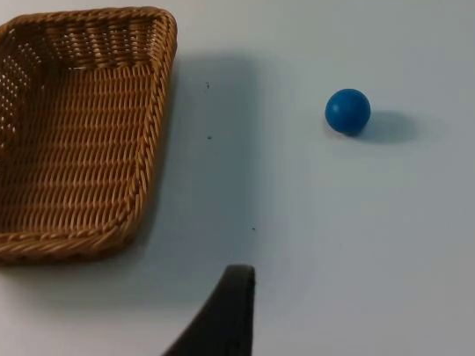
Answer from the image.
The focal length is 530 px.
**Question:** Determine whether the ball is narrower than 1.9 centimeters.
**Answer:** No

